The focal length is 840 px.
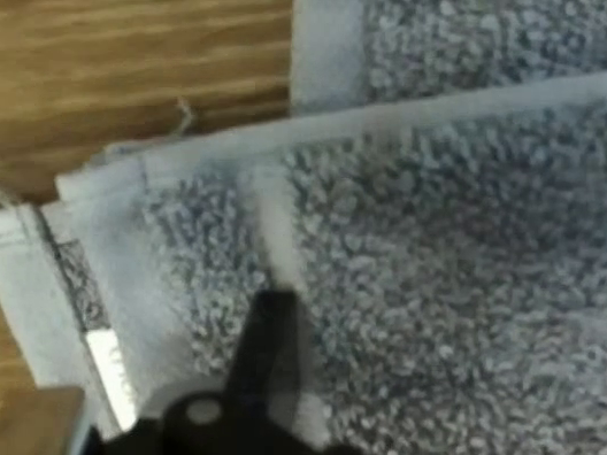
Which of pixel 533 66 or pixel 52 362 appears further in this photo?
pixel 52 362

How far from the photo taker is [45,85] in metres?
0.16

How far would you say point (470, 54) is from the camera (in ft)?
0.47

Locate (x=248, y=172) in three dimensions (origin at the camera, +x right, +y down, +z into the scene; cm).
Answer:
(-1.0, -1.0, 15.4)

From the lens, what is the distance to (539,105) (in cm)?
14.3

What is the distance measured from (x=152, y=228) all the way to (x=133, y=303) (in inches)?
0.63

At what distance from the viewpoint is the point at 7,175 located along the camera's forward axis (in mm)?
169

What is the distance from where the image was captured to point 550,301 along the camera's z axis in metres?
0.15

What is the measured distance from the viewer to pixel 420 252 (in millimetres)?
154

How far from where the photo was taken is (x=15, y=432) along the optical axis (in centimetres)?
11.0

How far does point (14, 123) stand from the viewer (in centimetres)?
16.5

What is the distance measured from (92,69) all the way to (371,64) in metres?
0.05

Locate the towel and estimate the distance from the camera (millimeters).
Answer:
[511, 202], 148 millimeters

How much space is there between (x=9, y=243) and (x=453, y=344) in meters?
0.09

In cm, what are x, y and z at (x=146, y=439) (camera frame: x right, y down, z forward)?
(-2.1, 2.9, 11.6)

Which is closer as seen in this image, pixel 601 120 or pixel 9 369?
pixel 601 120

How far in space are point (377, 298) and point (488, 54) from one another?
0.05 m

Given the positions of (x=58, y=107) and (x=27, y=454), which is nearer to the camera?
(x=27, y=454)
